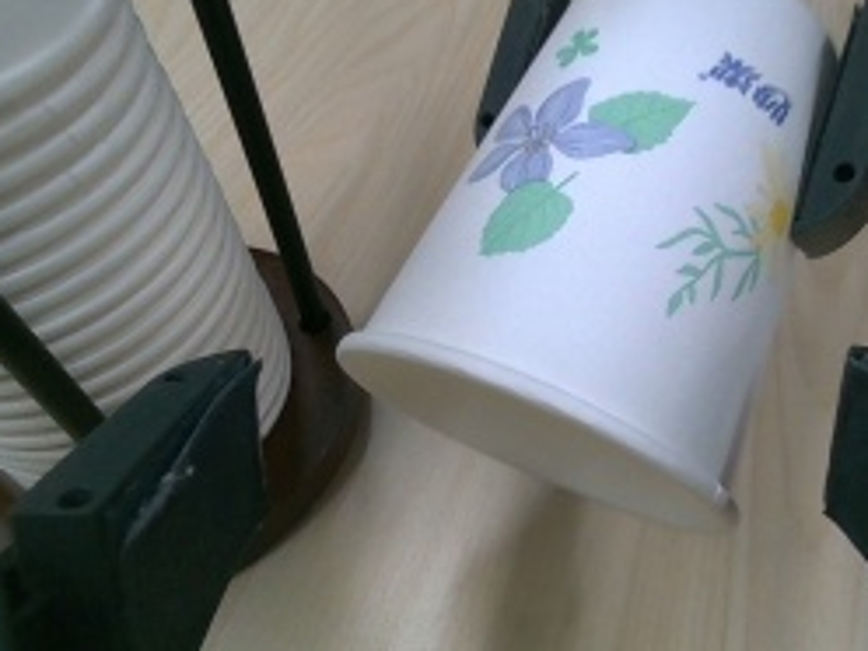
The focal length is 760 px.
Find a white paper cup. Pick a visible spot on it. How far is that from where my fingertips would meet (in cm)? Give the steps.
Where the fingertips would meet: pixel (537, 393), depth ≈ 11.4 cm
White paper cup: pixel (561, 337), depth ≈ 9.6 cm
Ahead = object depth - fingertip depth = 9.6 - 11.4 = -1.8 cm
Right of the fingertips ≈ 0.2 cm
Down from the fingertips ≈ -0.8 cm
Straight-line distance = sqrt(ahead^2 + right^2 + down^2) = sqrt((-1.8)^2 + 0.2^2 + (-0.8)^2) = 2.0 cm
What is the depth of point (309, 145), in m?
0.28
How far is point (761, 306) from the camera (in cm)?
11.1
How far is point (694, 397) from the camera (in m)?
0.10
